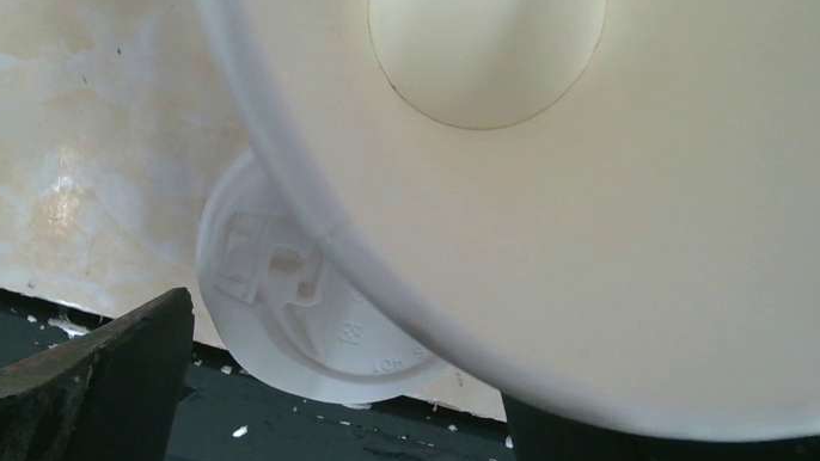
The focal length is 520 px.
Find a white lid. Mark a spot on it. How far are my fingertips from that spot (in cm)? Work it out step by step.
Where the fingertips would meet: at (340, 299), depth ≈ 14.9 cm
White lid: at (310, 337), depth ≈ 16.3 cm
Forward = object depth − fingertip depth = 16.3 − 14.9 = 1.4 cm
Right of the fingertips ≈ -1.0 cm
Down from the fingertips ≈ 1.4 cm
Distance = √(forward² + right² + down²) = √(1.4² + (-1.0)² + 1.4²) = 2.2 cm
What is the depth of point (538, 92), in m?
0.142
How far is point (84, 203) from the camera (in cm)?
15.3
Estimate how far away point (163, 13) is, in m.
0.137
